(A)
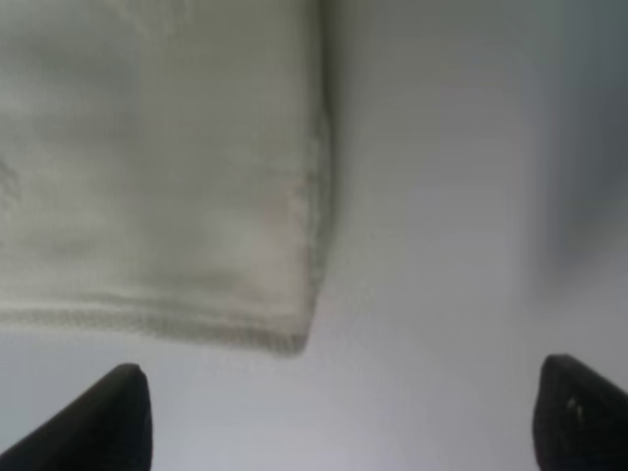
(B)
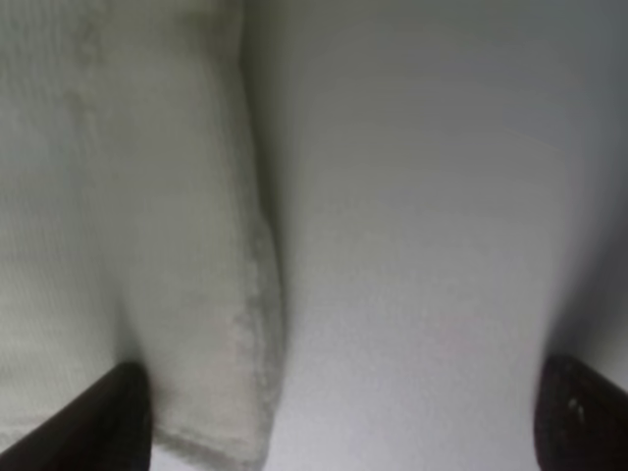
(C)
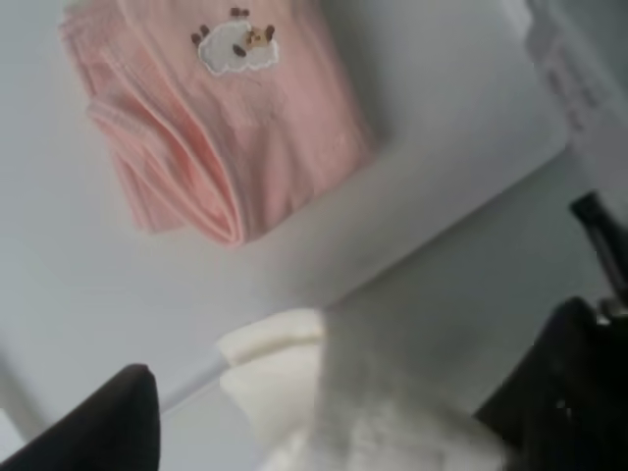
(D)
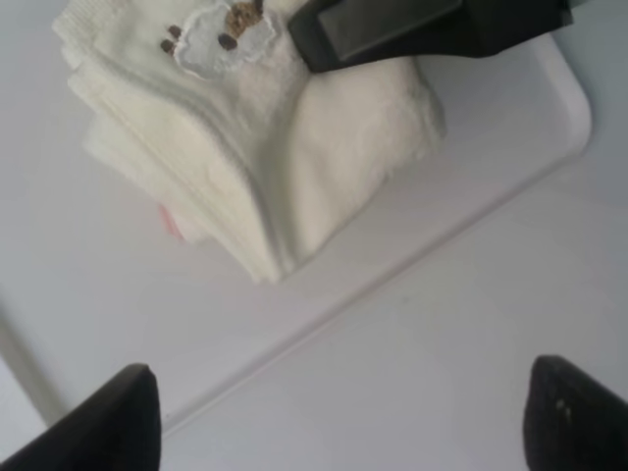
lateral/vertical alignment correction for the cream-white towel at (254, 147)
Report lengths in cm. 3.2 to the left, 0.8 up
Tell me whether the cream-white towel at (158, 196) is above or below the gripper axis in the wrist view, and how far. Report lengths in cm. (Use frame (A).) 3.4 up
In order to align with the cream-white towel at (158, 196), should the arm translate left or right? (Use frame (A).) left
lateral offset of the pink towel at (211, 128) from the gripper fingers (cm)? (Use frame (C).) 5.0 to the left
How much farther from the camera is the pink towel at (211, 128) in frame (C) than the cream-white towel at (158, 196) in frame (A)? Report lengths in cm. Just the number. 13.1
